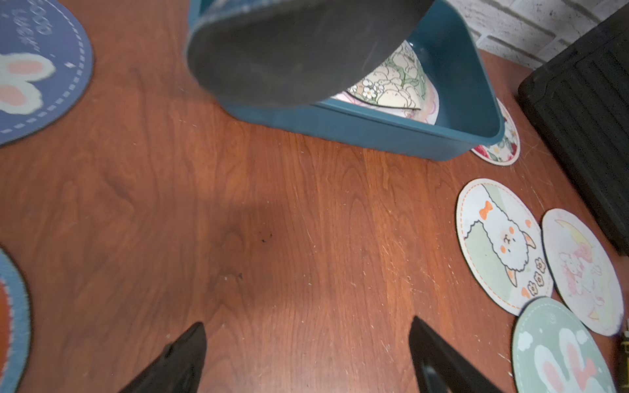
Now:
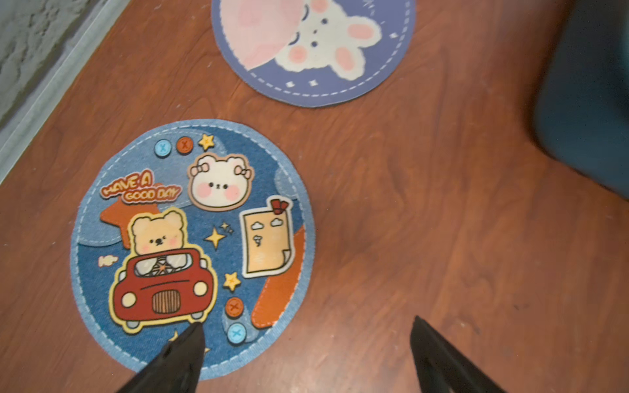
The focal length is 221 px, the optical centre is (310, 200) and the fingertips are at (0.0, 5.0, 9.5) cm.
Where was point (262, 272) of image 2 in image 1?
out of view
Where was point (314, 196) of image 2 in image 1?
[13, 243]
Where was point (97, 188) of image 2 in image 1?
out of view
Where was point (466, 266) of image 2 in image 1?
[212, 230]
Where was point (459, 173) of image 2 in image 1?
[181, 161]
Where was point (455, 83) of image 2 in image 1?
[154, 93]
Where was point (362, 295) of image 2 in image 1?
[114, 311]
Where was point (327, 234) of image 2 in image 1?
[46, 274]
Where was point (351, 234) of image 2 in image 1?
[78, 260]
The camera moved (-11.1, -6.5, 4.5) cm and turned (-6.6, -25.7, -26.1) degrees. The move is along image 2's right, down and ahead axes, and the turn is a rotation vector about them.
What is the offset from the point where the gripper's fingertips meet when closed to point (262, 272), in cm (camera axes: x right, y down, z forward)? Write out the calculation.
Same point in image 1: out of view, so can't triangulate
Estimated depth ≈ 16.5 cm
Right of the camera ≈ -3.6 cm
Down from the camera ≈ 5.0 cm
From the fingertips = (right, down, depth) − fingertips = (-3.6, 5.0, 16.5) − (0.0, 5.0, 9.5) = (-3.6, 0.0, 7.0) cm
Between the fingers? no
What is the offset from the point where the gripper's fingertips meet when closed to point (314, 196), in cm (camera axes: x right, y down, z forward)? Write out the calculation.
Same point in image 1: (13, 243)
Lens distortion: small
With the camera's turn undone = (13, 243) rotated by (6.6, 25.7, 26.1) degrees = (202, 134)
Disparity in x = 202 − 314 = -112 px
Pixels from centre = 202 − 310 = -108 px
Depth = (focal length × move right − pixels from centre × move ahead) / disparity = (221 × (-11.1) − (-108) × 4.5) / (-112) = (-2453.1 − (-486)) / (-112) = -1967.1 / (-112) = 17.6 cm
Right of the camera = (x − centre x) × depth / focal length = (314 − 310) × 17.6 / 221 = 0.3 cm
Down from the camera = (y − centre y) × depth / focal length = (196 − 200) × 17.6 / 221 = -0.3 cm
From the fingertips = (right, down, depth) − fingertips = (0.3, -0.3, 17.6) − (0.0, 5.0, 9.5) = (0.3, -5.3, 8.1) cm
Between the fingers? no
